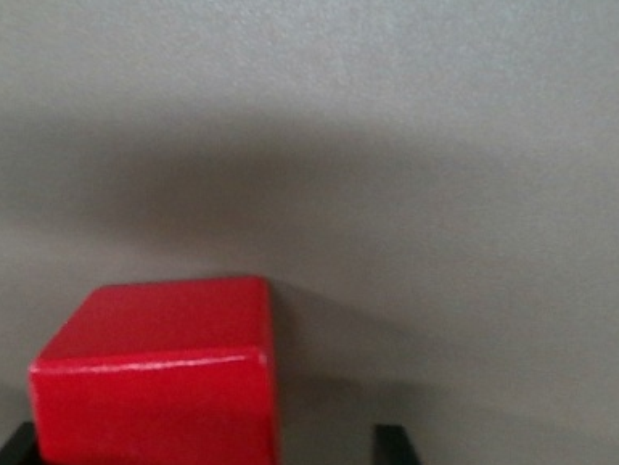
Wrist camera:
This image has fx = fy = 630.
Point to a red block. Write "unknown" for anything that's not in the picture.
(158, 420)

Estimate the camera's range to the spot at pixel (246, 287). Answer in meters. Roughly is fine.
Close to 0.16 meters.

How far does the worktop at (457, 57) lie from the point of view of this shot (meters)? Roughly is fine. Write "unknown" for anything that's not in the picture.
About 0.16 meters from the camera.

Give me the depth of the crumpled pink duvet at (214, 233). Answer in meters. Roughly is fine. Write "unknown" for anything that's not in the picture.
unknown

